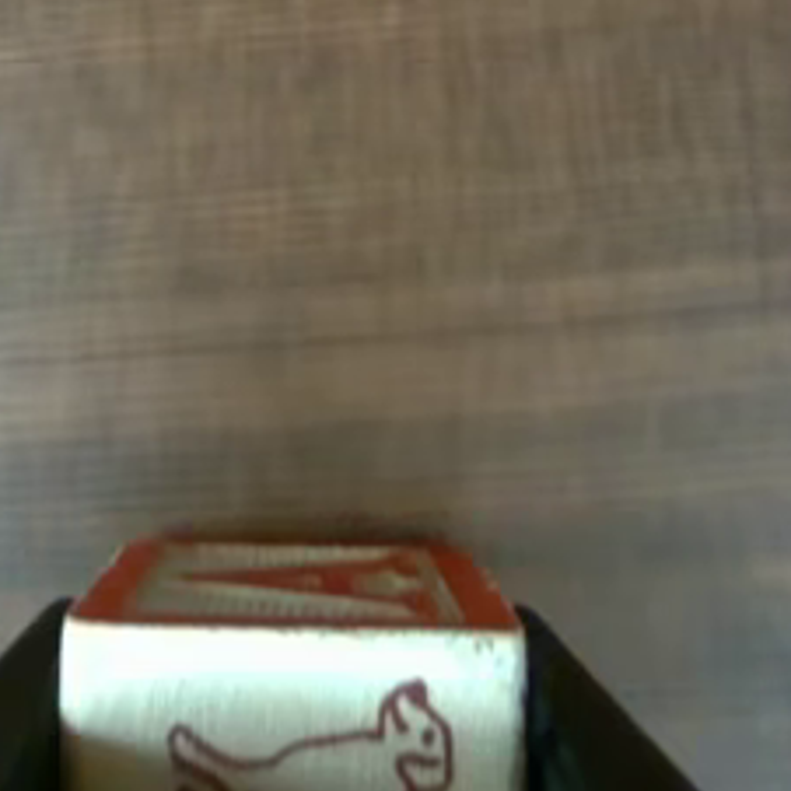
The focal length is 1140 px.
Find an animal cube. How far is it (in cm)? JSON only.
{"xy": [292, 670], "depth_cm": 7.3}
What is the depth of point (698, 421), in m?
0.10
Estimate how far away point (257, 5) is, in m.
0.10
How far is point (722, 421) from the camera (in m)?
0.10
